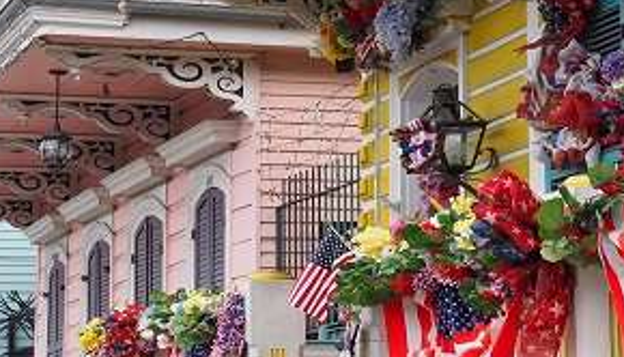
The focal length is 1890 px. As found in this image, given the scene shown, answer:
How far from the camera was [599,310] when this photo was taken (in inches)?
244

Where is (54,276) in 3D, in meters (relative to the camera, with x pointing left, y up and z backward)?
(3.19, -1.22, -23.94)

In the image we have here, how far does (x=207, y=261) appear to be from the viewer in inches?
700

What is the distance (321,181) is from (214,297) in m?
4.90

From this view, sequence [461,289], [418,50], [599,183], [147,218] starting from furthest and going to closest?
[147,218] → [418,50] → [461,289] → [599,183]

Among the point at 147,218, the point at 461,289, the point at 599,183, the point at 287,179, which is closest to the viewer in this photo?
the point at 599,183

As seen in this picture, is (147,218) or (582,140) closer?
(582,140)

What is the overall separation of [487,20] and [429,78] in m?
1.17

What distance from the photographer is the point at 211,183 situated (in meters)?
17.7

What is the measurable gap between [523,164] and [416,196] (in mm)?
1725

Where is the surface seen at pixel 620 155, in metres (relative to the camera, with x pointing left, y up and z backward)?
(-1.56, 0.11, -9.47)

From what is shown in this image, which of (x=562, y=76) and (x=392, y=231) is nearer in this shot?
(x=392, y=231)

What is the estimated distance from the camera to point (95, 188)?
2124 centimetres

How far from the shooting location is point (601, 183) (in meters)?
5.88

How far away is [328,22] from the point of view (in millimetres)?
13081

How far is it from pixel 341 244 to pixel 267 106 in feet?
20.9

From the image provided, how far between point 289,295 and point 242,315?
371 millimetres

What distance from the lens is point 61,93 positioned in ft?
60.1

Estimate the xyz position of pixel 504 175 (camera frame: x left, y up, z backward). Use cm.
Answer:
(-66, 1, -651)

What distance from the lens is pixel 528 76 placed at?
10.5m

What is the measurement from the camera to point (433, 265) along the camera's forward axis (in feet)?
24.0

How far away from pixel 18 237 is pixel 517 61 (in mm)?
20967

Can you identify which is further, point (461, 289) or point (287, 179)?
point (287, 179)
